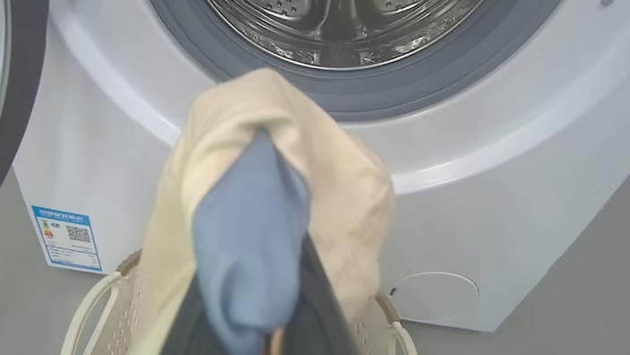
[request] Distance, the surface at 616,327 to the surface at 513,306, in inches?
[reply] 8.6 in
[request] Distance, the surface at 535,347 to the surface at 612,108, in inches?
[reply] 14.5 in
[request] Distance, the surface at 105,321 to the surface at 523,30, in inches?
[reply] 16.7 in
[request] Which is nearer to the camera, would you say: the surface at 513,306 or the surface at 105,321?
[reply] The surface at 105,321
